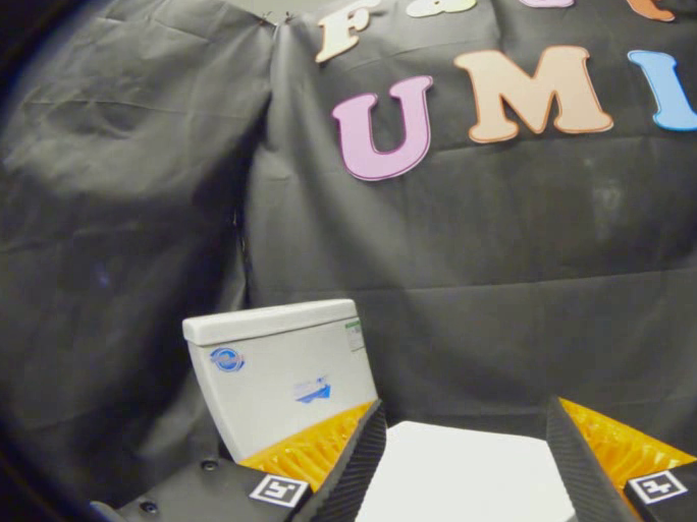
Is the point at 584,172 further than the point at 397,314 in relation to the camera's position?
No

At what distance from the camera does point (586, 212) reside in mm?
587

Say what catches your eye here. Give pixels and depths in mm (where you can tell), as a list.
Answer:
- tank (280, 369): 534 mm
- closed white toilet lid (465, 494)

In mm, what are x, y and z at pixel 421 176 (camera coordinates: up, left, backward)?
(237, -166, -777)

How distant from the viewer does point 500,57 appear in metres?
0.641

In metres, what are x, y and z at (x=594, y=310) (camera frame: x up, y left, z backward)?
(-0.127, -0.529, -0.577)

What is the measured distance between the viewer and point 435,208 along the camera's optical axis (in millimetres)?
764

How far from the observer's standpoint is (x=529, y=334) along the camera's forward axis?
0.647 meters

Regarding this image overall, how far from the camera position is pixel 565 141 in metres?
0.595

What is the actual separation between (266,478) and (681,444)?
98.3 cm

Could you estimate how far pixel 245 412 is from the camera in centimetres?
47.5

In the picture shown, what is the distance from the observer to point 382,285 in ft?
2.705

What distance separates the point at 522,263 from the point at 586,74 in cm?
58.8

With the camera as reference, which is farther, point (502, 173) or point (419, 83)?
point (419, 83)

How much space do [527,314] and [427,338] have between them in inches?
9.71

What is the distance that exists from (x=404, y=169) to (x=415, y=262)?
10.43 inches

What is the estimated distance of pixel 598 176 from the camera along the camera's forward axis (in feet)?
1.851
